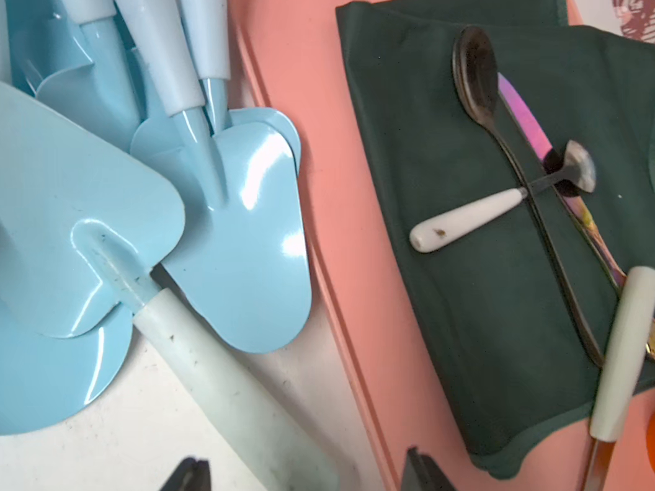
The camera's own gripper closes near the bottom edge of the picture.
> how much do we translate the arm in the plane perpendicular to the gripper's axis to target the single pink tray at pixel (285, 32)
A: left by 0.012 meters / down by 0.080 meters
B: left by 0.012 meters / up by 0.080 meters
B
> please estimate depth for the single pink tray at pixel (285, 32)
A: 0.222 meters
B: 0.103 meters
A
